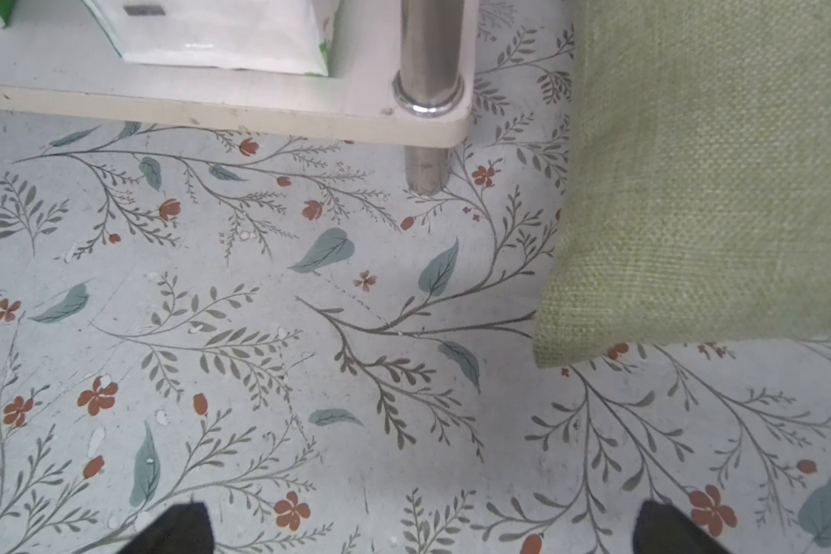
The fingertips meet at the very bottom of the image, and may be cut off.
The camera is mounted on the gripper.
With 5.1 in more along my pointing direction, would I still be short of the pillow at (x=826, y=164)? no
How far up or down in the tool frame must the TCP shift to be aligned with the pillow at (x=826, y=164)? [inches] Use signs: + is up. 2.1
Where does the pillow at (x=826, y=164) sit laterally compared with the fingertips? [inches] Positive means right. 4.7
